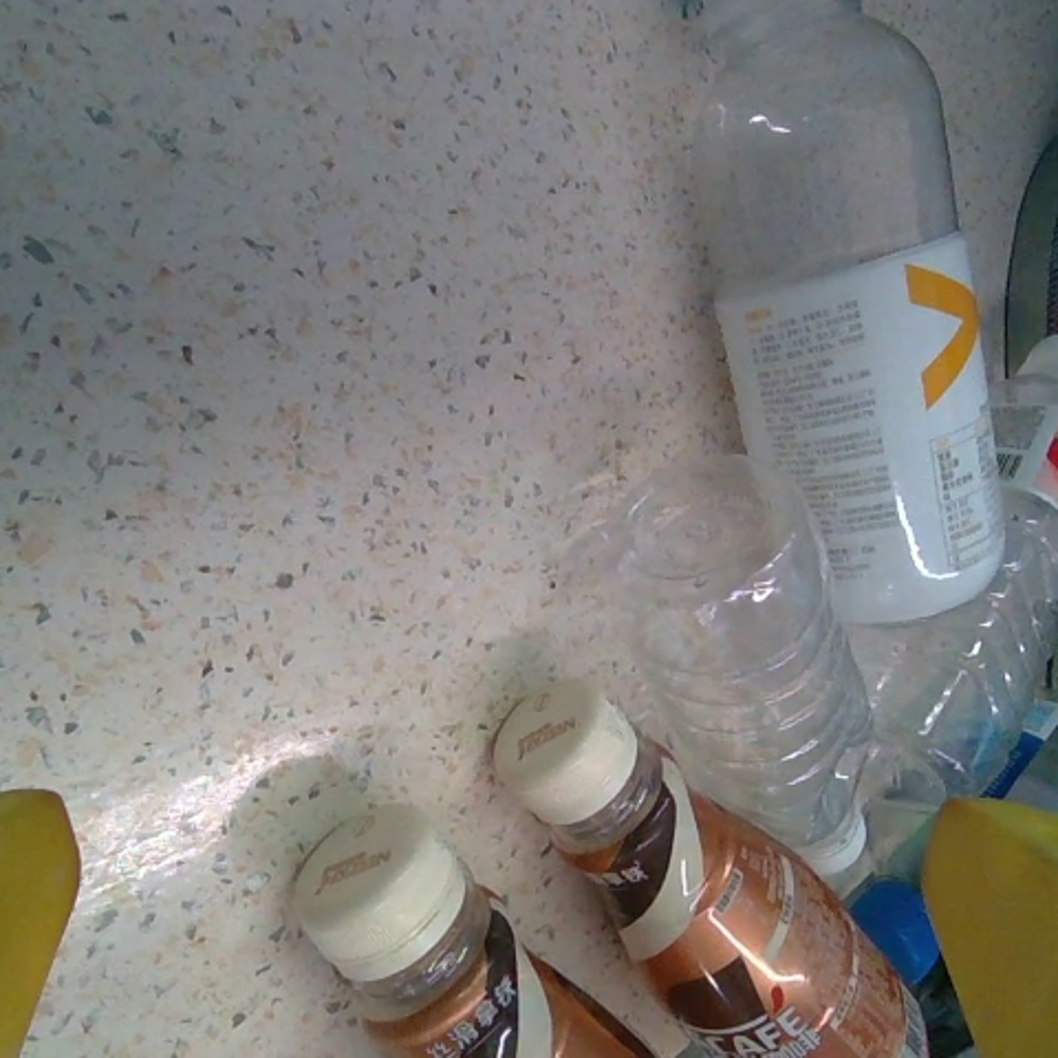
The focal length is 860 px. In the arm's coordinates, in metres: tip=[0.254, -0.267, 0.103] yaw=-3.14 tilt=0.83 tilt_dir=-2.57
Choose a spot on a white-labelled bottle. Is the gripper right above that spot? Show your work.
White-labelled bottle: at (845, 298)
Spot straight below the gripper: (171, 686)
Offset right in the image: about 0.152 m
Offset up in the image: about 0.085 m
Image right, in the arm's axes = (cos(yaw), sin(yaw)) = (cos(-3.14), sin(-3.14)) = (-1.000, -0.002)
Image up, in the arm's axes = (-sin(yaw), cos(yaw)) = (0.002, -1.000)
Move = offset right * image right + offset up * image up = 0.152 * (-1.000, -0.002) + 0.085 * (0.002, -1.000) = (-0.152, -0.085) m
Goal = tip + move = (0.254, -0.267) + (-0.152, -0.085) = (0.102, -0.352) m
Distance to move = sqrt((-0.152)^2 + (-0.085)^2) = 0.174 m
Lined up (within 0.02 m)? 0.174 >= 0.02, so no
